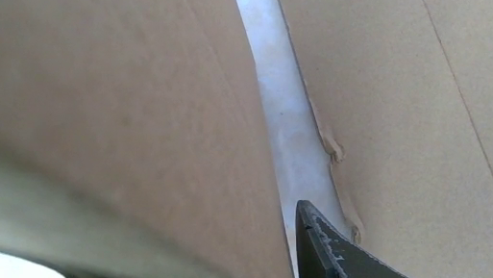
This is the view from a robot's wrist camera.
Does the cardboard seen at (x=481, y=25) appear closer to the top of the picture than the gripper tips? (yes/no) yes
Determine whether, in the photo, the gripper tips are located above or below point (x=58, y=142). below
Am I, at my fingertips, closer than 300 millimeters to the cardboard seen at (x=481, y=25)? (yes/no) yes
